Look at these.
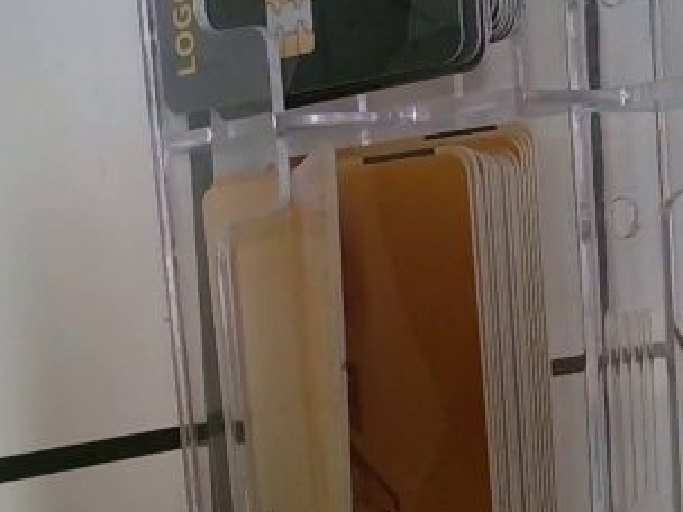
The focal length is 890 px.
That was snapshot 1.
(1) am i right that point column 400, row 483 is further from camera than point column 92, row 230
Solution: no
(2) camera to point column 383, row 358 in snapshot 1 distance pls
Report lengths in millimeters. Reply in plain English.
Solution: Point column 383, row 358 in snapshot 1 appears at a camera distance of 111 millimetres.
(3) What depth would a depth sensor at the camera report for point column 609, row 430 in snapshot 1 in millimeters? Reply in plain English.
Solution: The range from the camera to point column 609, row 430 in snapshot 1 is 210 millimetres.
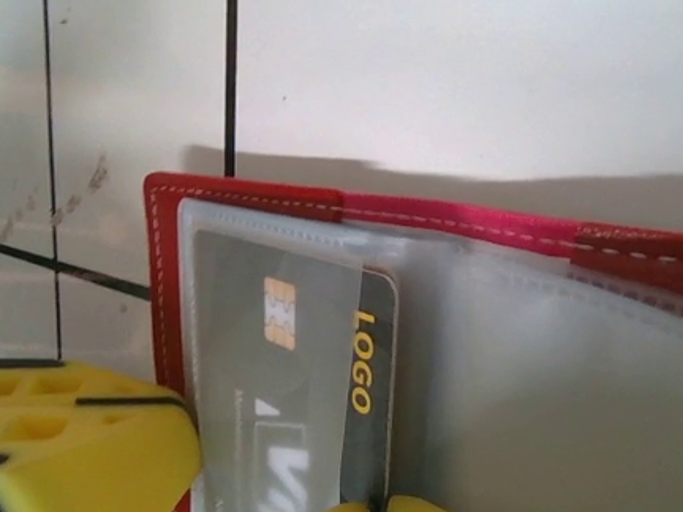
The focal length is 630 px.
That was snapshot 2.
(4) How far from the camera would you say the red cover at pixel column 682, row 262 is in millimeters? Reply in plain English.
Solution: The distance from the camera to the red cover at pixel column 682, row 262 is 67 millimetres.
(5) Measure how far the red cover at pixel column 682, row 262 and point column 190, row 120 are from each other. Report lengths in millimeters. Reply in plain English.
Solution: The Euclidean distance from the red cover at pixel column 682, row 262 to point column 190, row 120 measures 111 millimetres.
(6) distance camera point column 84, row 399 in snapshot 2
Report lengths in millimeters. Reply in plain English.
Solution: Relative to the camera, point column 84, row 399 in snapshot 2 sits at a depth of 130 millimetres.
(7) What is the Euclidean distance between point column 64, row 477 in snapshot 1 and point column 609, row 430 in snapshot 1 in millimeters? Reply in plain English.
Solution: Straight-line distance, point column 64, row 477 in snapshot 1 to point column 609, row 430 in snapshot 1: 130 millimetres.
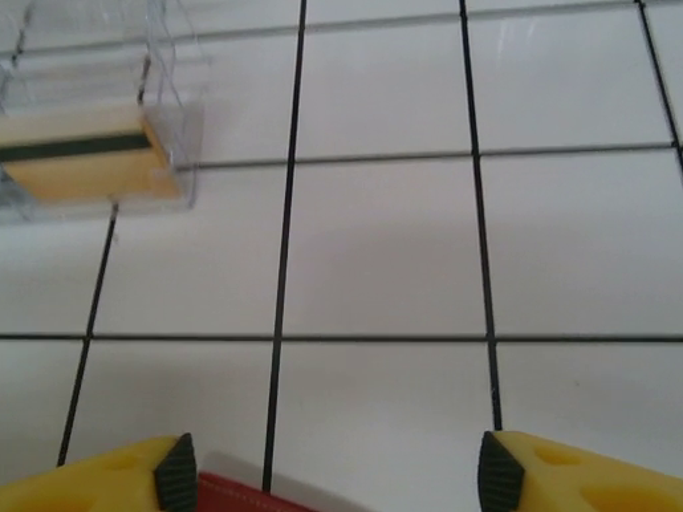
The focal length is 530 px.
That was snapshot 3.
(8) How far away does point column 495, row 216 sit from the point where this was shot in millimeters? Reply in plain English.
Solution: Point column 495, row 216 has a depth from the camera of 264 millimetres.
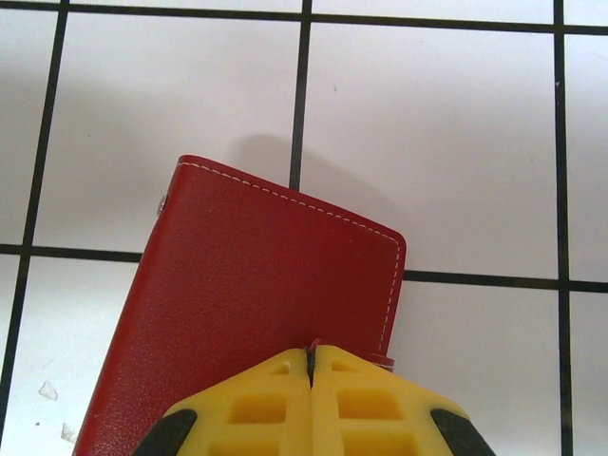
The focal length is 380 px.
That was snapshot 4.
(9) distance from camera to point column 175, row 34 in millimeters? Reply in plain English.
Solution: In camera coordinates, point column 175, row 34 has a depth of 150 millimetres.
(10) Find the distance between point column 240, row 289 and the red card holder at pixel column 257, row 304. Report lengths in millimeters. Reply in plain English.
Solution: Point column 240, row 289 and the red card holder at pixel column 257, row 304 sit about 7 millimetres from each other.
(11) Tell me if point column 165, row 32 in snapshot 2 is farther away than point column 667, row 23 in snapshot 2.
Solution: yes
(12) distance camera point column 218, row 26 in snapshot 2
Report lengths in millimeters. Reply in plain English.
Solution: Point column 218, row 26 in snapshot 2 has a depth from the camera of 136 millimetres.
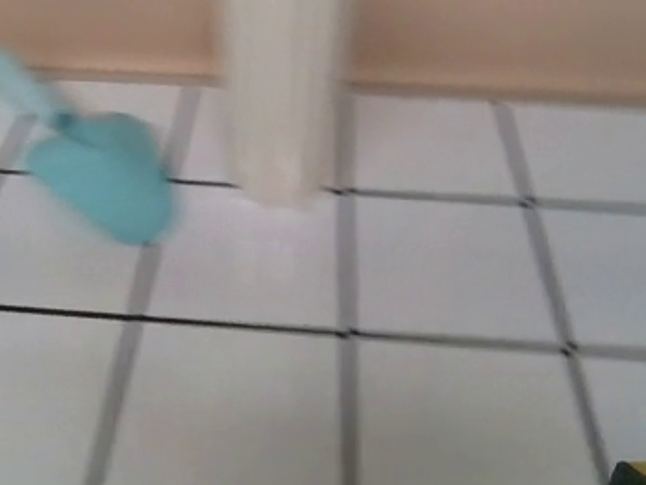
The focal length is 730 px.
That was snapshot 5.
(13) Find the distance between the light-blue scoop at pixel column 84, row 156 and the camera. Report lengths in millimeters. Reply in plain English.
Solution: Looking through the camera, the light-blue scoop at pixel column 84, row 156 is about 378 millimetres away.
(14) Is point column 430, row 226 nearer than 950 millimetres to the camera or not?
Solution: yes
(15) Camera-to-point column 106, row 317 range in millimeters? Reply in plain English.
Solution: From where the picture was taken, point column 106, row 317 is about 337 millimetres away.
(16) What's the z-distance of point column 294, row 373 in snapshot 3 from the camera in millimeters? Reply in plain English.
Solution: Point column 294, row 373 in snapshot 3 is at a depth of 243 millimetres.
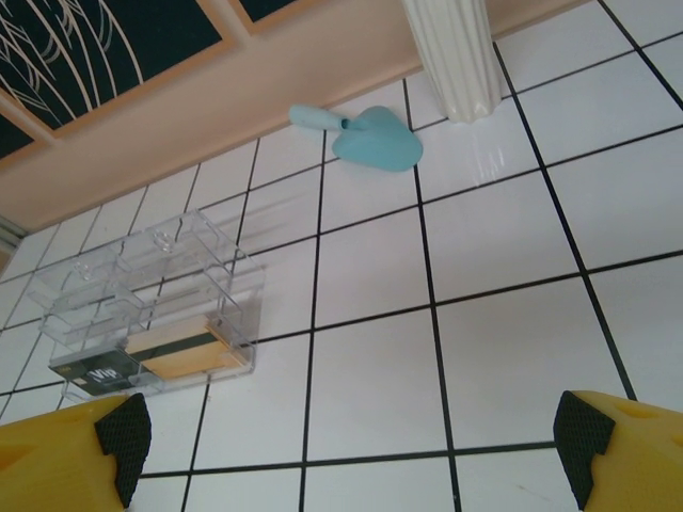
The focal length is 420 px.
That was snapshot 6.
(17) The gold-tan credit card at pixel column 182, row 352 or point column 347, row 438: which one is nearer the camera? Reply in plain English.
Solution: Out of the gold-tan credit card at pixel column 182, row 352 and point column 347, row 438, closest to the camera is point column 347, row 438.
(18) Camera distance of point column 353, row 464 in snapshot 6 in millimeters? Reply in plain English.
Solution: By my estimate, point column 353, row 464 in snapshot 6 is 267 millimetres from the camera.
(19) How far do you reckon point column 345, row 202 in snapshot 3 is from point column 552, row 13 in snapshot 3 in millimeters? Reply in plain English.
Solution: The real-world distance between point column 345, row 202 in snapshot 3 and point column 552, row 13 in snapshot 3 is approximately 172 millimetres.
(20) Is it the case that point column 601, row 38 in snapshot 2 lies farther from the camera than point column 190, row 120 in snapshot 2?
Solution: no
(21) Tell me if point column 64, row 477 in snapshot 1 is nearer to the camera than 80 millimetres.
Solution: no
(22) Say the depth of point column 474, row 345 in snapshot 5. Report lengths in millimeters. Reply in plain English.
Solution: The distance from the camera to point column 474, row 345 in snapshot 5 is 344 millimetres.
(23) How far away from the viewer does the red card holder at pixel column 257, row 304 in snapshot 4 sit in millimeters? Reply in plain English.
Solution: In camera coordinates, the red card holder at pixel column 257, row 304 in snapshot 4 has a depth of 109 millimetres.
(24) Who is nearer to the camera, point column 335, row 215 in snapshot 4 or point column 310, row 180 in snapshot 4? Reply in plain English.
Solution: Comparing how far point column 335, row 215 in snapshot 4 and point column 310, row 180 in snapshot 4 are from the camera, the nearer is point column 335, row 215 in snapshot 4.
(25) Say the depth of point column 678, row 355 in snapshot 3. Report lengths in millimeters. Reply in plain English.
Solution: From the lens, point column 678, row 355 in snapshot 3 is about 228 millimetres away.
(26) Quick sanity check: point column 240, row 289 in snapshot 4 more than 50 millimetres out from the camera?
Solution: yes
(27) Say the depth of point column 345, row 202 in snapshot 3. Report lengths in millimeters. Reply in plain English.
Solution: The depth at point column 345, row 202 in snapshot 3 is 277 millimetres.
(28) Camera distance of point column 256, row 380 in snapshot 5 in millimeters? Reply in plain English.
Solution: The depth at point column 256, row 380 in snapshot 5 is 319 millimetres.
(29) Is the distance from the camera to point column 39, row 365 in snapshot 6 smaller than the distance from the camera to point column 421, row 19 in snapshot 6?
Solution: no
